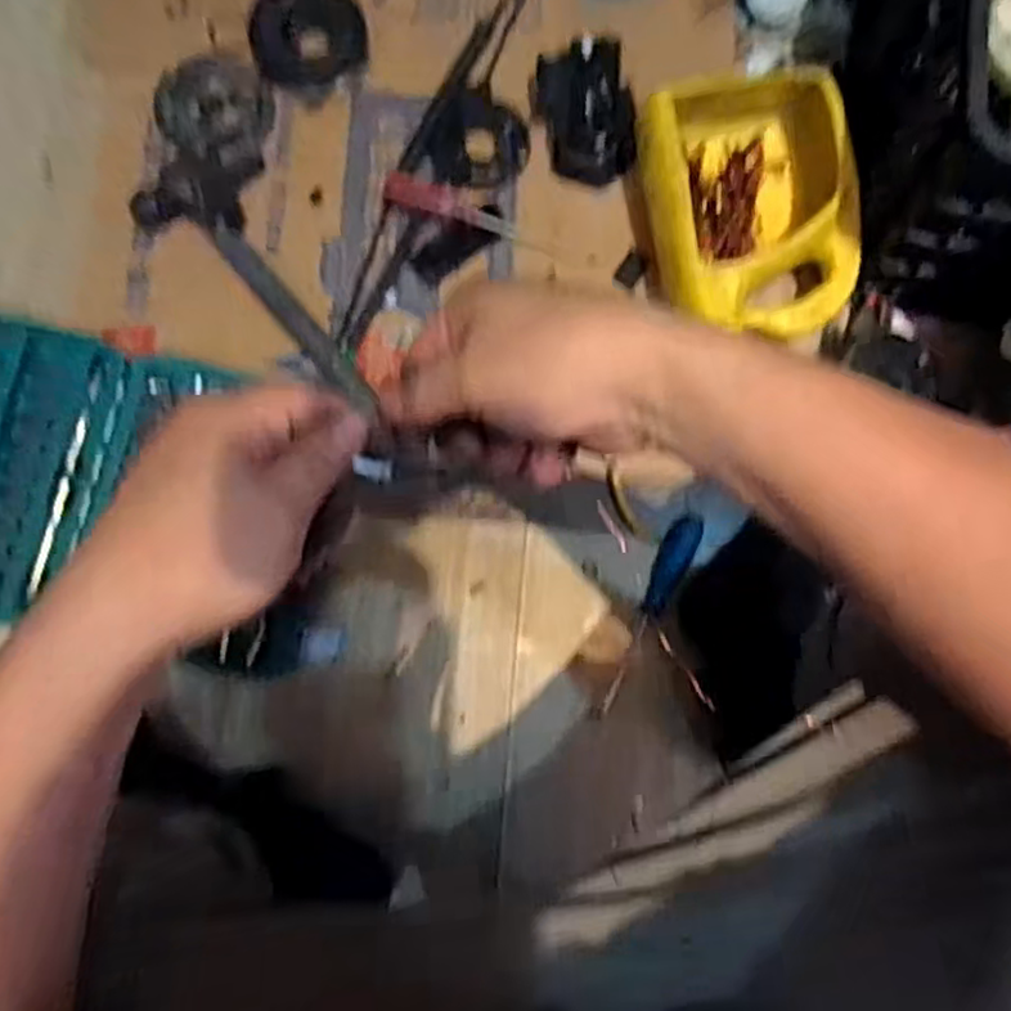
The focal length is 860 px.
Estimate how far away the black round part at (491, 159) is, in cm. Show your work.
Opposite edges: (429, 148), (530, 148)
Real span ≈ 9.6 cm
Apparent span = 530 − 429 = 101 px
Distance from the camera = focal length × real span ÷ apparent span = 860 × 9.6 ÷ 101 = 81.7 cm
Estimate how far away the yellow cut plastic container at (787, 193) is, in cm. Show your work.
Opposite edges: (781, 69), (781, 340)
Real span ≈ 24.4 cm
Apparent span = 340 − 69 = 271 px
Distance from the camera = focal length × real span ÷ apparent span = 860 × 24.4 ÷ 271 = 77.4 cm
